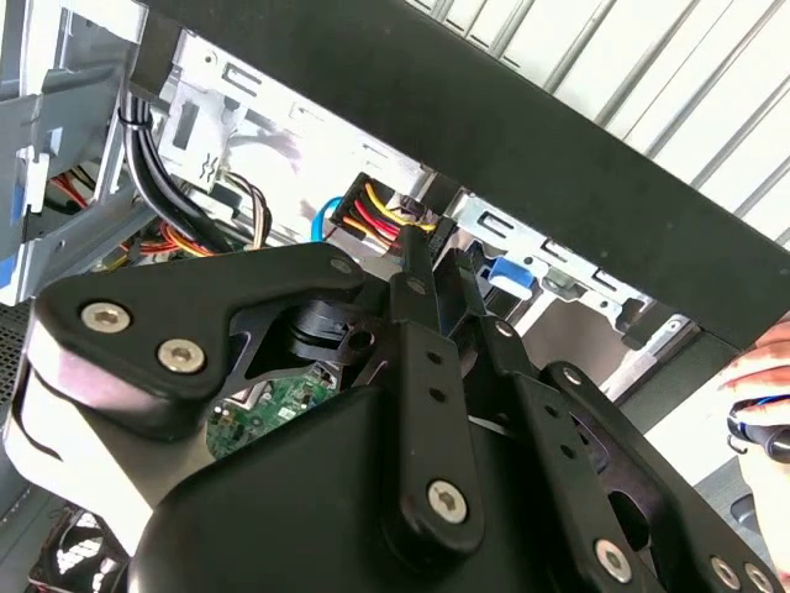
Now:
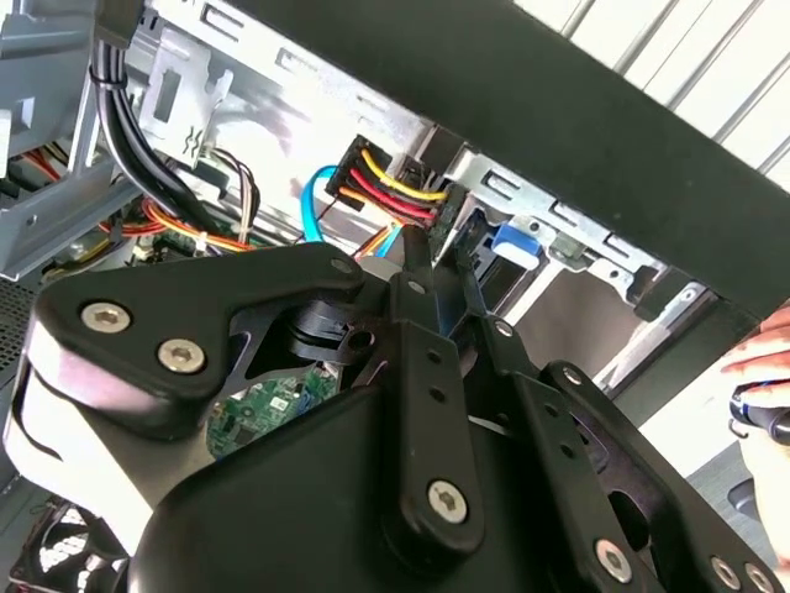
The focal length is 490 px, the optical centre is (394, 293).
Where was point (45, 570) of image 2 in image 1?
[61, 572]
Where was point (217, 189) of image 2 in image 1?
[231, 209]
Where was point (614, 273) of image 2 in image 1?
[603, 303]
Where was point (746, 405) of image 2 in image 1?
[742, 423]
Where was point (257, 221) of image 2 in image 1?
[269, 240]
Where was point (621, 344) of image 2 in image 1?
[612, 368]
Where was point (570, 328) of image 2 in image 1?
[567, 348]
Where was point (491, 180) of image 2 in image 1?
[487, 220]
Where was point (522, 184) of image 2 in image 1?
[516, 224]
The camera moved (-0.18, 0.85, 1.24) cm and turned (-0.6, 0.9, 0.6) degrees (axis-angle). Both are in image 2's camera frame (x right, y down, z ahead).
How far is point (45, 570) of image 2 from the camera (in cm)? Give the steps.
Same point in image 1: (61, 572)
Lens distortion: small
Corrected for the turn = (61, 572) rotated by (0.6, -0.9, -0.6) degrees = (55, 572)
Disparity in x = 55 - 45 = 10 px
Pixels from centre = 55 - 394 = -339 px
Depth = (focal length · move right - pixels from centre · move ahead) / disparity = (490 · (-0.18) - (-339) · 1.24) / 10 = (-88.2 - (-420.36)) / 10 = 332.16 / 10 = 33.2 cm
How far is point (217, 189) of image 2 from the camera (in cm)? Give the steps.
Same point in image 1: (231, 209)
Lens distortion: small
Corrected for the turn = (231, 209) rotated by (0.6, -0.9, -0.6) degrees = (221, 205)
Disparity in y = 205 - 189 = 16 px
Pixels from centre = 205 - 293 = -88 px
Depth = (focal length · move down - pixels from centre · move ahead) / disparity = (490 · 0.85 - (-88) · 1.24) / 16 = (416.5 - (-109.12)) / 16 = 525.62 / 16 = 32.9 cm
